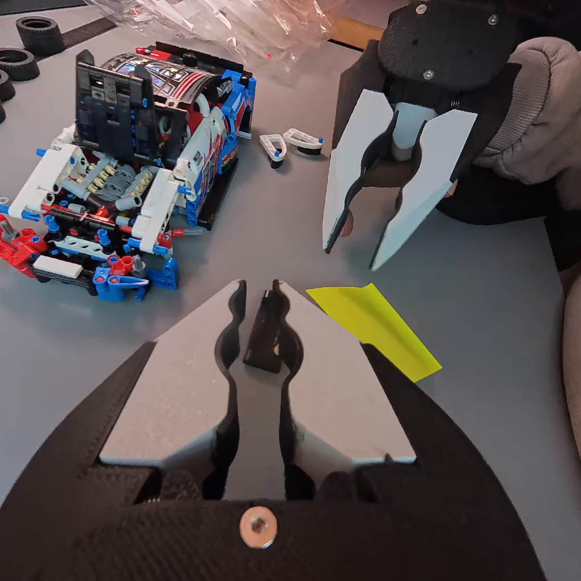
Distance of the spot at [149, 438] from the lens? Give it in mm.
~62 millimetres

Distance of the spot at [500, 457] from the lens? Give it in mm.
~191 millimetres

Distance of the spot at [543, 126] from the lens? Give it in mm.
~281 millimetres

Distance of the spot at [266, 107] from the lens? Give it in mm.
~395 millimetres

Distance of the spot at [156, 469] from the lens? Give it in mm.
~58 millimetres

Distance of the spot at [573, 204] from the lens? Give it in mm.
~340 millimetres

